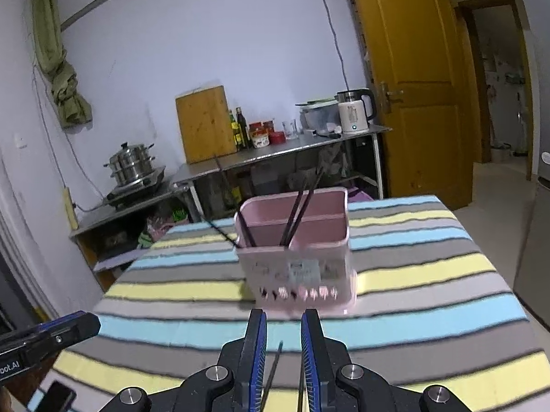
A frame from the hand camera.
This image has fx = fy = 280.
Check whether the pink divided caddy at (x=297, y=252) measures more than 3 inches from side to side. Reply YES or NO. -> YES
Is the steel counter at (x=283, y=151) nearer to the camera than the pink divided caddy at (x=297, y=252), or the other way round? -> the pink divided caddy
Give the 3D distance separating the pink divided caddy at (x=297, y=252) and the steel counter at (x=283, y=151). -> about 43 inches
